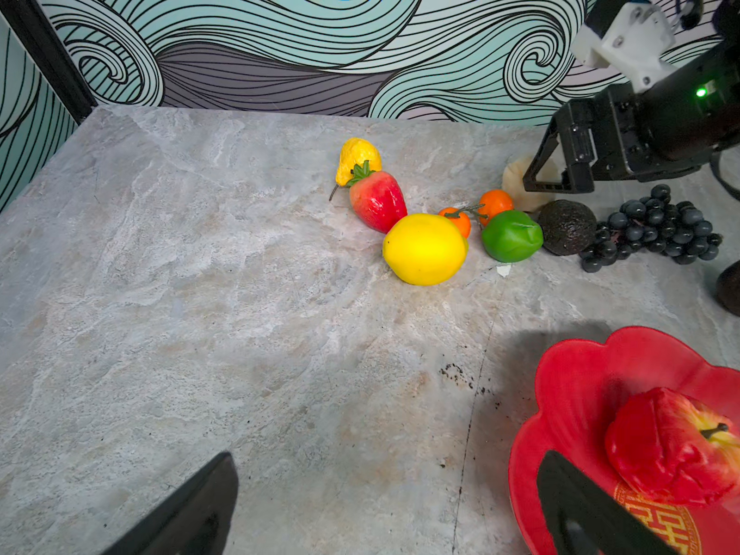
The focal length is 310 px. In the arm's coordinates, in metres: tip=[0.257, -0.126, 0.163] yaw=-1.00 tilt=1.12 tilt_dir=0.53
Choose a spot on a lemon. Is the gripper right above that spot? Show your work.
Lemon: pixel (426, 245)
Going straight down, the gripper lands at: (363, 508)
Offset right in the image: about 0.050 m
Offset up in the image: about 0.190 m
Image right, in the arm's axes = (cos(yaw), sin(yaw)) = (cos(-1.00), sin(-1.00)) = (0.540, -0.841)
Image up, in the arm's axes = (-sin(yaw), cos(yaw)) = (0.841, 0.540)
Move = offset right * image right + offset up * image up = 0.050 * (0.540, -0.841) + 0.190 * (0.841, 0.540) = (0.187, 0.061) m
New position = tip + move = (0.257, -0.126) + (0.187, 0.061) = (0.444, -0.065) m
Length of the move = sqrt(0.187^2 + 0.061^2) = 0.197 m
Lined up (within 0.02 m)? 0.197 >= 0.02, so no
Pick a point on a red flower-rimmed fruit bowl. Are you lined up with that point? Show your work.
Red flower-rimmed fruit bowl: pixel (567, 380)
Going straight down, the gripper lands at: (363, 508)
Offset right in the image: about 0.160 m
Offset up in the image: about 0.078 m
Image right, in the arm's axes = (cos(yaw), sin(yaw)) = (cos(-1.00), sin(-1.00)) = (0.540, -0.841)
Image up, in the arm's axes = (-sin(yaw), cos(yaw)) = (0.841, 0.540)
Move = offset right * image right + offset up * image up = 0.160 * (0.540, -0.841) + 0.078 * (0.841, 0.540) = (0.152, -0.092) m
New position = tip + move = (0.257, -0.126) + (0.152, -0.092) = (0.409, -0.218) m
Length of the move = sqrt(0.152^2 + (-0.092)^2) = 0.178 m
Lined up (within 0.02 m)? 0.178 >= 0.02, so no
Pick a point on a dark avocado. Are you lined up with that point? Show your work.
Dark avocado: pixel (567, 220)
Going straight down, the gripper lands at: (363, 508)
Offset right in the image: about 0.209 m
Offset up in the image: about 0.238 m
Image right, in the arm's axes = (cos(yaw), sin(yaw)) = (cos(-1.00), sin(-1.00)) = (0.540, -0.841)
Image up, in the arm's axes = (-sin(yaw), cos(yaw)) = (0.841, 0.540)
Move = offset right * image right + offset up * image up = 0.209 * (0.540, -0.841) + 0.238 * (0.841, 0.540) = (0.313, -0.047) m
New position = tip + move = (0.257, -0.126) + (0.313, -0.047) = (0.570, -0.173) m
Length of the move = sqrt(0.313^2 + (-0.047)^2) = 0.317 m
Lined up (within 0.02 m)? 0.317 >= 0.02, so no
